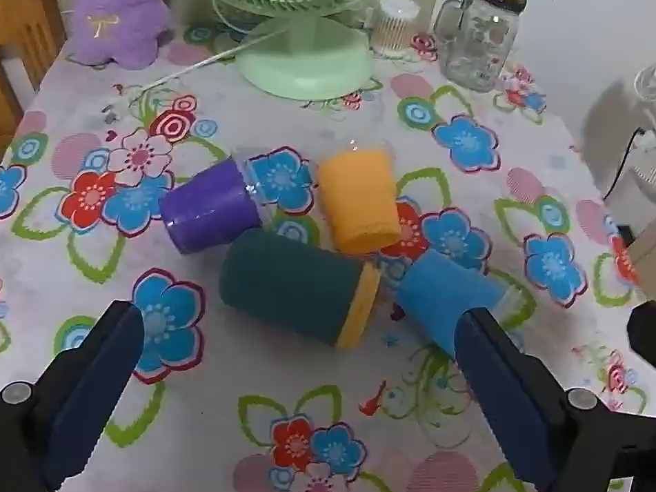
In the horizontal range covered by the purple cup at (210,210) and the orange cup at (355,179), is the purple cup at (210,210) at the right or left end? left
In a per-half count of items, which half's total, right or left, does the purple cup at (210,210) add to? left
Zoomed in at the bottom of this image and scrolling up, which of the blue cup at (436,291) or the purple cup at (210,210) comes into view first? the blue cup
If this image were a map with north pointing up, which of the orange cup at (355,179) or the blue cup at (436,291) would lie further north? the orange cup
